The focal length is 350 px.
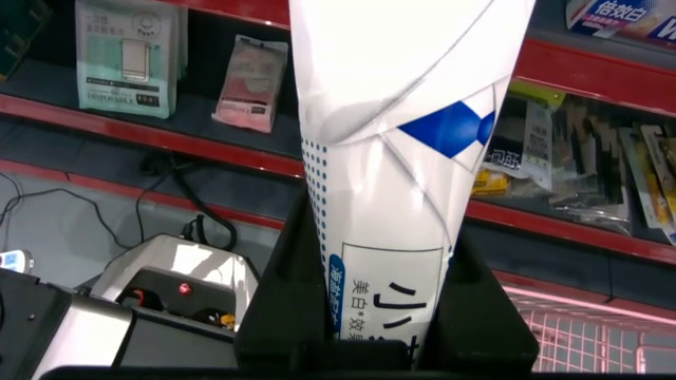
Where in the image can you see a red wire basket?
[592,338]

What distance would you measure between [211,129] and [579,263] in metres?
1.196

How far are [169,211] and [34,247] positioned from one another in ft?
1.501

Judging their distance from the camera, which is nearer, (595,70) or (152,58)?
(595,70)

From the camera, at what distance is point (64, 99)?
73.0 centimetres

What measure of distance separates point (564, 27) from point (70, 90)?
89.4 cm

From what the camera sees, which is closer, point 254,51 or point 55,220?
point 254,51

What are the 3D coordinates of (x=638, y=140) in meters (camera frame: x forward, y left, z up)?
(0.749, -0.666, 0.113)

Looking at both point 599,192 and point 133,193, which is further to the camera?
point 133,193

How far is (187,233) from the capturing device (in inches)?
43.10

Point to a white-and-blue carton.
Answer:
[401, 158]

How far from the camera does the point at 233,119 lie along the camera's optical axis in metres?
0.709

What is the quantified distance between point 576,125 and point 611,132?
0.090m

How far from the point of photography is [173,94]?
2.419 feet

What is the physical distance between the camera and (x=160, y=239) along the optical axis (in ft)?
3.059

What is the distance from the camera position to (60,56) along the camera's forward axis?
2.502ft

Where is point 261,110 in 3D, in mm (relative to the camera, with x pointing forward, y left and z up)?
(716, 155, 170)

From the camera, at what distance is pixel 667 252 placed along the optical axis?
717mm

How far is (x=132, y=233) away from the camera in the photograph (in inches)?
44.97
